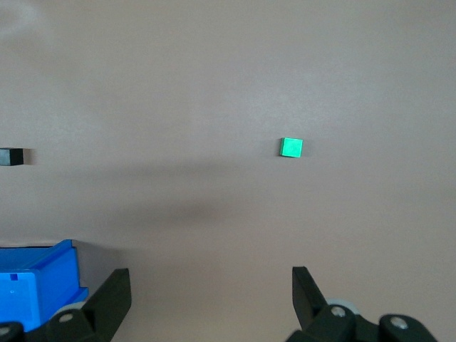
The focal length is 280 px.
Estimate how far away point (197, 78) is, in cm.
55.6
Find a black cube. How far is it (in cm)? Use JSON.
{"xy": [11, 157], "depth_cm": 56.6}
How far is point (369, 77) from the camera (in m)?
0.540
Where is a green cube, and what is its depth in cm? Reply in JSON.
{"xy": [291, 147], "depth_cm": 53.9}
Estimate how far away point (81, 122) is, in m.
0.581
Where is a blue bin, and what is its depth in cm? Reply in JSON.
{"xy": [35, 284], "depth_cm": 47.4}
